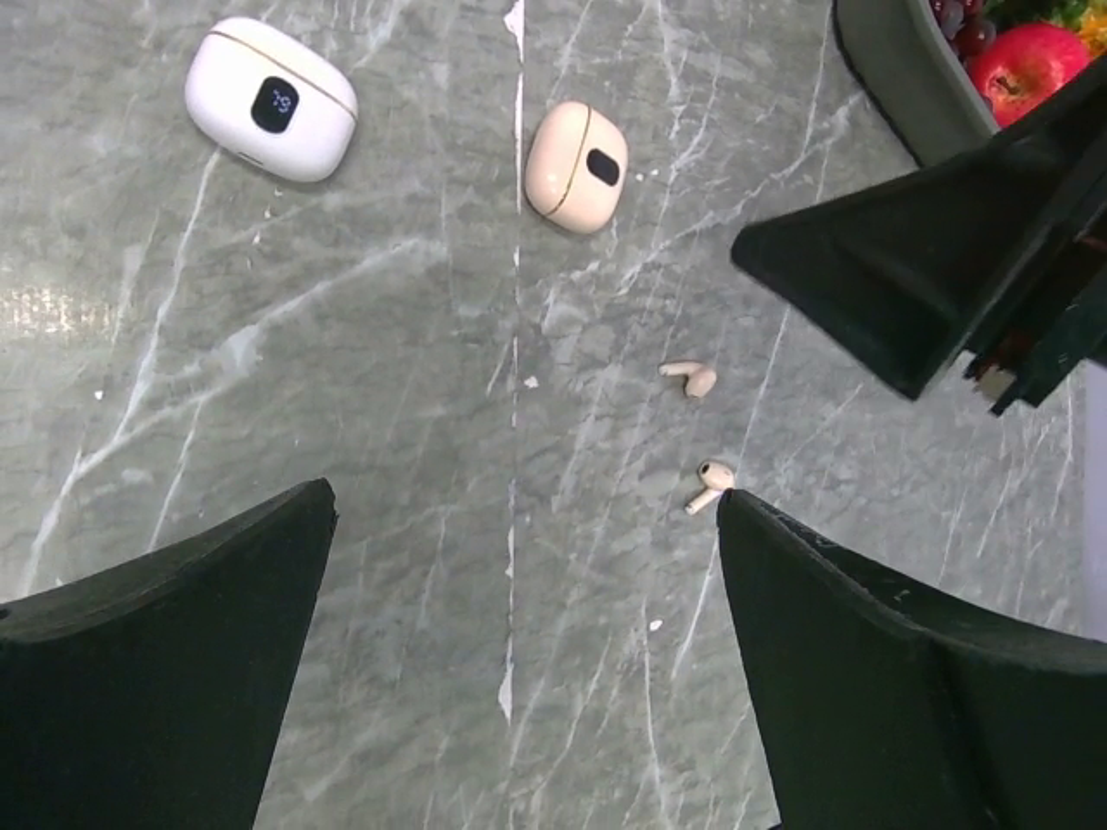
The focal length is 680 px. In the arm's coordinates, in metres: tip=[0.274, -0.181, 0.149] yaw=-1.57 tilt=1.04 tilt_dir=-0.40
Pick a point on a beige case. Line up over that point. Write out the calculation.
Beige case: at (575, 165)
Where the gripper would land: (344, 474)
Error right in the image ≈ 0.086 m
Error up in the image ≈ 0.132 m
Image right, in the arm's axes = (cos(yaw), sin(yaw)) = (cos(-1.57), sin(-1.57)) = (0.001, -1.000)
Image up, in the arm's axes = (-sin(yaw), cos(yaw)) = (1.000, 0.001)
Move = error right × image right + error up × image up = 0.086 × (0.001, -1.000) + 0.132 × (1.000, 0.001) = (0.132, -0.086) m
Target = tip + move = (0.274, -0.181) + (0.132, -0.086) = (0.406, -0.267) m
Length of the move = √(0.132² + (-0.086)²) = 0.158 m
Already lined up (within 0.02 m)? 0.158 ≥ 0.02, so no
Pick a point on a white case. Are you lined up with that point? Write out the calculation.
White case: at (268, 97)
Where the gripper would land: (344, 474)
Error right in the image ≈ -0.036 m
Error up in the image ≈ 0.127 m
Image right, in the arm's axes = (cos(yaw), sin(yaw)) = (cos(-1.57), sin(-1.57)) = (0.001, -1.000)
Image up, in the arm's axes = (-sin(yaw), cos(yaw)) = (1.000, 0.001)
Move = error right × image right + error up × image up = -0.036 × (0.001, -1.000) + 0.127 × (1.000, 0.001) = (0.127, 0.036) m
Target = tip + move = (0.274, -0.181) + (0.127, 0.036) = (0.401, -0.145) m
Length of the move = √(0.127² + 0.036²) = 0.132 m
Lined up (within 0.02 m)? 0.132 ≥ 0.02, so no
